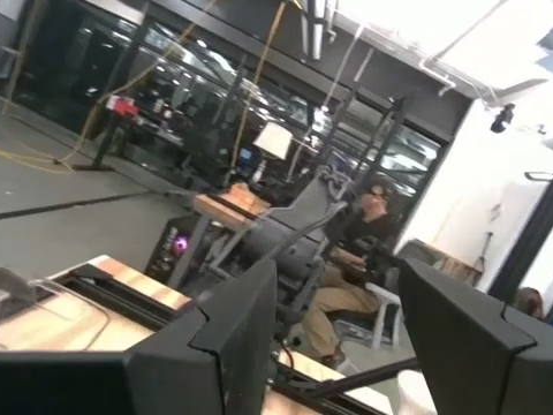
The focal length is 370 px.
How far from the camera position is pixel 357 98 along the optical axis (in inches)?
164.97

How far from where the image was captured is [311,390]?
71.7 cm

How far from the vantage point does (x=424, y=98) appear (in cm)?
420.7

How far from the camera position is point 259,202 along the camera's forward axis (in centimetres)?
221.5

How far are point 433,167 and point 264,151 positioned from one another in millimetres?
2463

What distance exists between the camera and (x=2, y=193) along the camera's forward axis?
2.90 metres

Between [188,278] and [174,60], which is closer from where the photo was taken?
[188,278]

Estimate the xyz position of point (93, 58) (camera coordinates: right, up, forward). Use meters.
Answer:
(-2.069, 1.700, 4.432)

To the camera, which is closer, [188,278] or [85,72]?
[188,278]

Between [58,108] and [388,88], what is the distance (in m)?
3.88

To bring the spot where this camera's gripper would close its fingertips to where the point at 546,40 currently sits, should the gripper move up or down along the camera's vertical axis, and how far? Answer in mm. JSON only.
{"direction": "up", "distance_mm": 1096}

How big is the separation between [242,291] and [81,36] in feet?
17.15

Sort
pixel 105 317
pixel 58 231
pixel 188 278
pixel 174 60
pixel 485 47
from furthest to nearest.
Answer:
1. pixel 174 60
2. pixel 485 47
3. pixel 58 231
4. pixel 188 278
5. pixel 105 317

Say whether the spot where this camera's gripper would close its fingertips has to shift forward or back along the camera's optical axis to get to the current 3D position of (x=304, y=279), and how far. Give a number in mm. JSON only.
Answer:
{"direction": "forward", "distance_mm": 225}

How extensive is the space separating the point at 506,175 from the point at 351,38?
2.34 meters

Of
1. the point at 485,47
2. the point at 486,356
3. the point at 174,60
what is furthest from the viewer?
the point at 174,60

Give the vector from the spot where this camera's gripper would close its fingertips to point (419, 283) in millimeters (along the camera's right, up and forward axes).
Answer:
(15, 2, -21)

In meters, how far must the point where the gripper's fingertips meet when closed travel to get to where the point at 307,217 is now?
0.28

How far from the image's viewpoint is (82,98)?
4520 millimetres

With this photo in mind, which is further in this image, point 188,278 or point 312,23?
point 312,23

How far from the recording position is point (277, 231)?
0.34m

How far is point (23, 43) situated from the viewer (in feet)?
14.71

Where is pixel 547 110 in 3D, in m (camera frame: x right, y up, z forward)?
(2.720, 0.978, 3.494)

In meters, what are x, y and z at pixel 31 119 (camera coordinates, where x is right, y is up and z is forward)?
(-2.870, 1.037, 4.632)

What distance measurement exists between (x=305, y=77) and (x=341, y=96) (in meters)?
0.46

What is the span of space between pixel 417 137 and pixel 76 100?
4024 mm

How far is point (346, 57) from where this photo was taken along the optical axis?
13.730 ft
